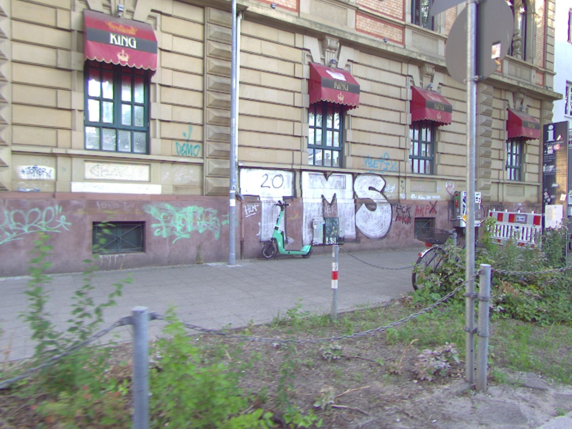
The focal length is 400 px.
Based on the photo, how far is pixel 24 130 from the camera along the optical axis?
6.24 m

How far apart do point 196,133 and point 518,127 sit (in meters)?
11.1

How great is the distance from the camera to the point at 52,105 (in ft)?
21.2

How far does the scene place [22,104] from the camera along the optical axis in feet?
20.3

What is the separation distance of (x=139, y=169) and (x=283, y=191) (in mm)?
3198

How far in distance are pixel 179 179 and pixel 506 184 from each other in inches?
455

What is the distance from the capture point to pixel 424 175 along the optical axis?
459 inches

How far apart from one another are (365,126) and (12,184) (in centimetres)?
790

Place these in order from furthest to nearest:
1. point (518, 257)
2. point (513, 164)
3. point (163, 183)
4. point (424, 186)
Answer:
point (513, 164) → point (424, 186) → point (163, 183) → point (518, 257)

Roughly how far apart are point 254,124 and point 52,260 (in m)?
4.60

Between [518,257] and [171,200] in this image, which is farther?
[171,200]

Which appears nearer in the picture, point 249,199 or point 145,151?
point 145,151

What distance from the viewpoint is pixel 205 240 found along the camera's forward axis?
7.88 metres

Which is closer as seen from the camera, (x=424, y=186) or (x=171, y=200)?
(x=171, y=200)

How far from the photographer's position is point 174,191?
25.1ft

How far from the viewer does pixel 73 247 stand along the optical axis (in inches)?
267

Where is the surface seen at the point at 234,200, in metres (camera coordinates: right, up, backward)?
(-1.07, 0.27, -8.12)

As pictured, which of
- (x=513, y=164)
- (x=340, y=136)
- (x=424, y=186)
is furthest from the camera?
(x=513, y=164)

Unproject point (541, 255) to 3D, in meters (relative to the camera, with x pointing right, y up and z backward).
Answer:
(4.05, -0.63, -6.53)

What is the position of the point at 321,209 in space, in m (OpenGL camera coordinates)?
(0.84, 0.11, -9.51)

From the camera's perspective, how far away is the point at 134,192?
23.3 ft

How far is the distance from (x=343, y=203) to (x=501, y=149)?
7.20 meters

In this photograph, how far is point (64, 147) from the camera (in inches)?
254
